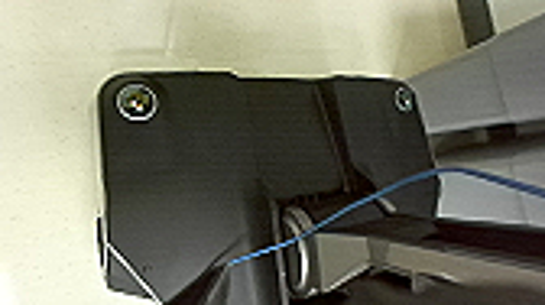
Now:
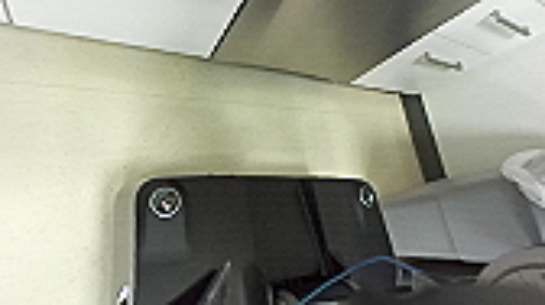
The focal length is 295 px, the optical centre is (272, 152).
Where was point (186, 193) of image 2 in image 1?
[166, 92]
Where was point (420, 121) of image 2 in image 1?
[476, 14]
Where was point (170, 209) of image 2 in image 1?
[144, 110]
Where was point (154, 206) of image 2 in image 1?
[121, 106]
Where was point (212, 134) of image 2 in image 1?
[212, 37]
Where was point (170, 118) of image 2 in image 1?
[159, 17]
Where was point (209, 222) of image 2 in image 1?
[197, 128]
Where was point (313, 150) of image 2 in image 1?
[338, 55]
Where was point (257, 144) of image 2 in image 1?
[269, 48]
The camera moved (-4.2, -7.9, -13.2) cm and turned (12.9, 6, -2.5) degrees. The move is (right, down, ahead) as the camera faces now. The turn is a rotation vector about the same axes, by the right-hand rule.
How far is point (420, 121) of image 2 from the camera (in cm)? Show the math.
Same point in image 1: (476, 14)
Lens distortion: small
With the camera's turn undone = (476, 14) rotated by (-12.9, -6, 2.5) degrees = (425, 101)
Shift in y = 101 - 121 = -20 px
Pixels from centre = 101 - 152 = -51 px
Depth = (focal length * move down - pixels from centre * move ahead) / shift = (295 * (-7.9) - (-51) * (-13.2)) / (-20) = (-2330.5 - 673.2) / (-20) = -3003.7 / (-20) = 150.2 cm
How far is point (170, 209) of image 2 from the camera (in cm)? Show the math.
Same point in image 1: (144, 110)
Lens distortion: small
With the camera's turn undone = (144, 110) rotated by (-12.9, -6, 2.5) degrees = (107, 170)
Shift in x = 107 - 170 = -63 px
Pixels from centre = 107 - 272 = -165 px
Depth = (focal length * move right - pixels from centre * move ahead) / shift = (295 * (-4.2) - (-165) * (-13.2)) / (-63) = (-1239 - 2178) / (-63) = -3417 / (-63) = 54.2 cm
